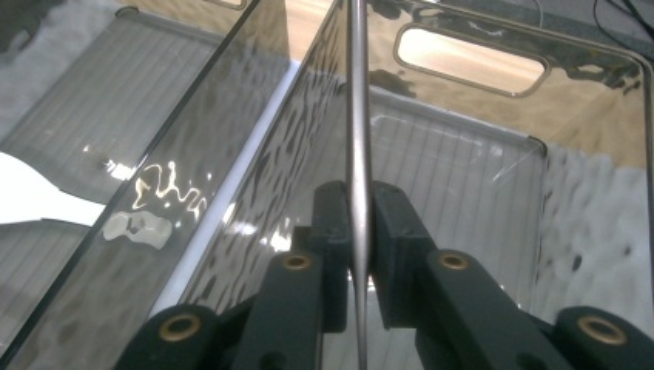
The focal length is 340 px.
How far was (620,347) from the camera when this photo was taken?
0.05 m

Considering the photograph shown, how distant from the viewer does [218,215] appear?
201 millimetres

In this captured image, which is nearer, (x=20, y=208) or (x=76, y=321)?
(x=76, y=321)

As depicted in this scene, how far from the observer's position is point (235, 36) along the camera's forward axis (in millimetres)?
161

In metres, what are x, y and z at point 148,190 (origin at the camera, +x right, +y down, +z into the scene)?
(-0.074, 0.002, 0.140)

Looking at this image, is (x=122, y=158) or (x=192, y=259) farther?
(x=122, y=158)

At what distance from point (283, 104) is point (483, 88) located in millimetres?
130

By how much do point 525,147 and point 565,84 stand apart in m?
0.05

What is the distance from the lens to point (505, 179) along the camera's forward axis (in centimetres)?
21.2

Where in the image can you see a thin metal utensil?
(357, 93)

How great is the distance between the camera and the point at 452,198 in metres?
0.21

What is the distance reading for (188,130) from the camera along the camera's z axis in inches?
5.99

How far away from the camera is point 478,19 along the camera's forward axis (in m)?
0.17

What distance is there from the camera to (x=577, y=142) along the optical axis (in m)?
0.19

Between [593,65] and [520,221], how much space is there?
0.297ft

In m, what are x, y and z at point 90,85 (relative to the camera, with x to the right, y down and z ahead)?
(-0.167, -0.071, 0.235)

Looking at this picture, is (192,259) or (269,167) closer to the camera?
(269,167)

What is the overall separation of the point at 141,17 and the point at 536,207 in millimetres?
316
